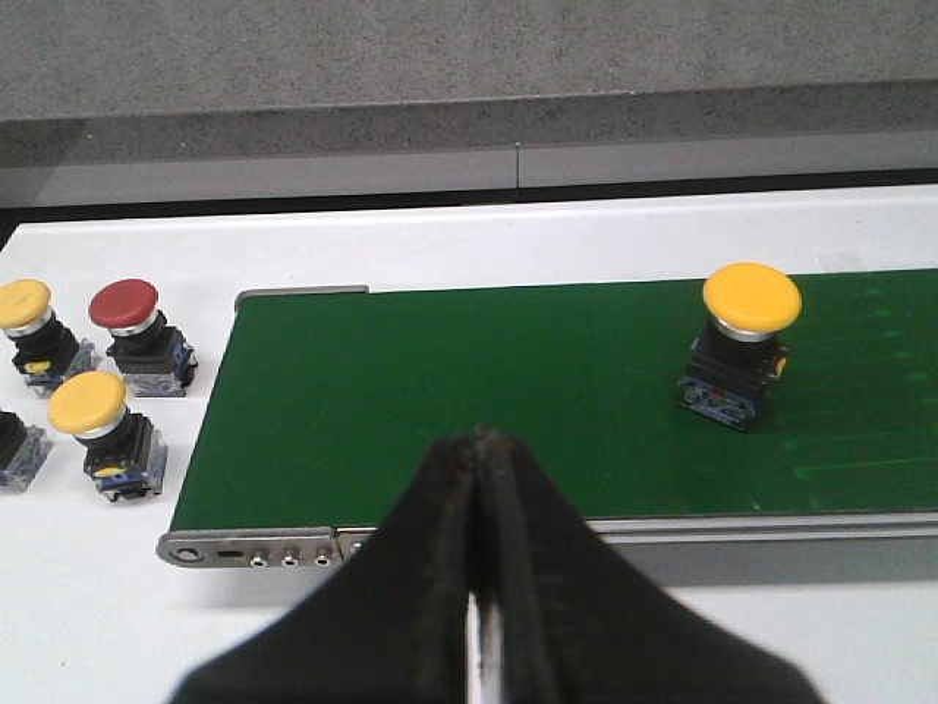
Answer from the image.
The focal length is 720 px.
**Work out which of the red button @ (122, 304) and the yellow button @ (748, 294) is closer to the camera. Tell me briefly.**
The yellow button is nearer the lens.

**Planning a pinch grasp: is the red button @ (122, 304) narrower than the 3 inches finger gap?**
Yes.

